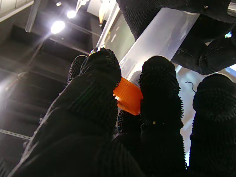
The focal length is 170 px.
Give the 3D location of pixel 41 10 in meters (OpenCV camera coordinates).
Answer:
(-2.225, -2.280, 5.058)

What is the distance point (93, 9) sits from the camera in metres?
5.15

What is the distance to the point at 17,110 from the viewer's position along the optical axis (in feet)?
10.18

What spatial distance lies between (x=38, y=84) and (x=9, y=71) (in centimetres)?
58.7

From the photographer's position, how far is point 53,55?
496.5cm

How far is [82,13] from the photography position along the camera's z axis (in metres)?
5.29

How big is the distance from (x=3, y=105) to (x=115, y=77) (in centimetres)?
349.7

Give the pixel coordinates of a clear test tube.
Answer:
[158, 39]

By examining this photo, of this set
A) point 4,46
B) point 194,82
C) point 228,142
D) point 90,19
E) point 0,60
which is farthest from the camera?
point 90,19

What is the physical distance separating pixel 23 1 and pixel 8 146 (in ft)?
13.70

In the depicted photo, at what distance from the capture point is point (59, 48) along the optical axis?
4989mm

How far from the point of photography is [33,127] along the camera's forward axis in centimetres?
296.0

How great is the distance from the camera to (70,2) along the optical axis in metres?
5.07

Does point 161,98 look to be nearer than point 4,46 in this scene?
Yes

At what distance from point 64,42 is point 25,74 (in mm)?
1820

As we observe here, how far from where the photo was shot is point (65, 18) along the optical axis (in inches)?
204.29

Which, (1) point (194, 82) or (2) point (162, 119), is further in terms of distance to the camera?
(1) point (194, 82)

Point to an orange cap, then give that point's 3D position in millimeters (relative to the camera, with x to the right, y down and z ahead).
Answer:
(128, 96), at (8, 5, 124)

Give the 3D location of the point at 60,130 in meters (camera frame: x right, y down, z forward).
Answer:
(-0.022, 0.016, 0.067)
